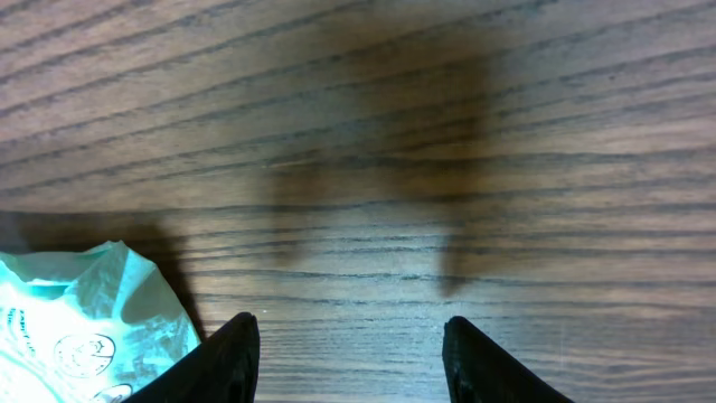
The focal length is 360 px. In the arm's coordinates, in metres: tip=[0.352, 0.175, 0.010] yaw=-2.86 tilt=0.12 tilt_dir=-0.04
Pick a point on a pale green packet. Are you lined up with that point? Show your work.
Pale green packet: at (97, 331)
Spot straight below the gripper: (360, 293)
Gap right in the picture ≈ -0.061 m
Gap up in the picture ≈ 0.006 m (measured parallel to the ground, though from here the point appears below the landing spot)
Picture right, in the arm's axes = (cos(yaw), sin(yaw)) = (cos(-2.86), sin(-2.86)) = (-0.961, -0.278)
Picture up, in the arm's axes = (-sin(yaw), cos(yaw)) = (0.278, -0.961)
Move = gap right × picture right + gap up × picture up = -0.061 × (-0.961, -0.278) + 0.006 × (0.278, -0.961) = (0.060, 0.011) m
Target = tip + move = (0.352, 0.175) + (0.060, 0.011) = (0.412, 0.186) m
Distance to move = √(0.060² + 0.011²) = 0.061 m
Lined up (within 0.02 m)? 0.061 ≥ 0.02, so no
